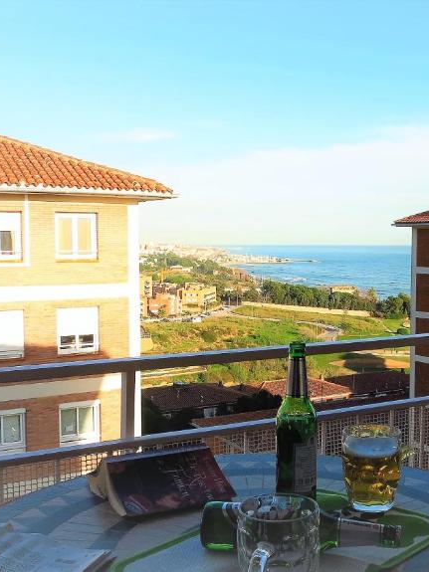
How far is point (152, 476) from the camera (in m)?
0.883
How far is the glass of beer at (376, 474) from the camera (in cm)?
82.7
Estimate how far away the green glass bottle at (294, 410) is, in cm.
80.0
